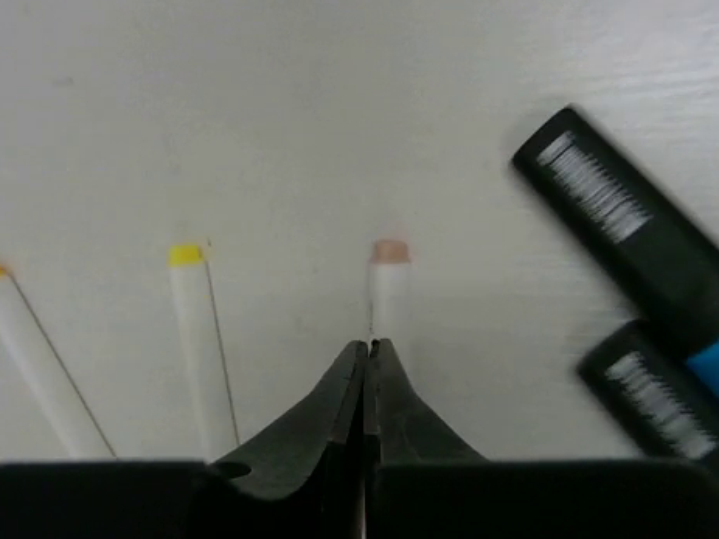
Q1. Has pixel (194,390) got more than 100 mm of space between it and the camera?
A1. yes

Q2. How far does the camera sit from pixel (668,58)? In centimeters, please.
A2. roughly 16.4 cm

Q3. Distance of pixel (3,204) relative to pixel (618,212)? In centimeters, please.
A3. roughly 21.7 cm

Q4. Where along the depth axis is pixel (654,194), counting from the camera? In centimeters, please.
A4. roughly 15.8 cm

